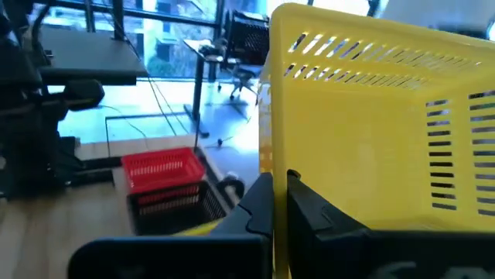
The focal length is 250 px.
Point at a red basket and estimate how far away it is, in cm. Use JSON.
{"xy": [164, 169], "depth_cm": 61.8}
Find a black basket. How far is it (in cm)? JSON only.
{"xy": [171, 209], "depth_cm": 53.2}
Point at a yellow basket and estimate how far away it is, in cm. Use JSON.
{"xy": [377, 93], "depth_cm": 22.0}
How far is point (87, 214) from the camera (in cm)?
51.6
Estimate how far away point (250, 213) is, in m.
0.07
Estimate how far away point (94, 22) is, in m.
3.10
